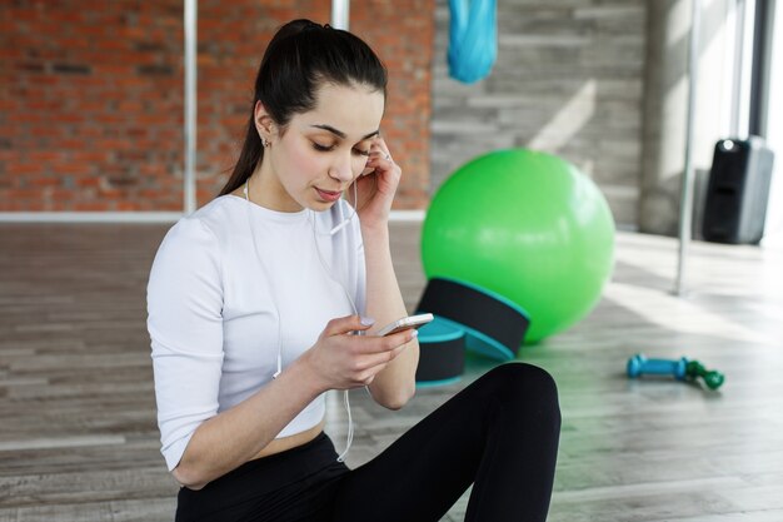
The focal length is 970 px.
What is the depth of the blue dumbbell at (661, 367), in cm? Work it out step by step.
Endpoints: (626, 365), (686, 368)
Actual size ≈ 20.1 cm
Size in the image = √((686 - 626)² + (368 - 365)²) = 60 px
Distance from the camera = focal length × actual size / size in the image = 970 × 20.1 / 60 = 324.9 cm
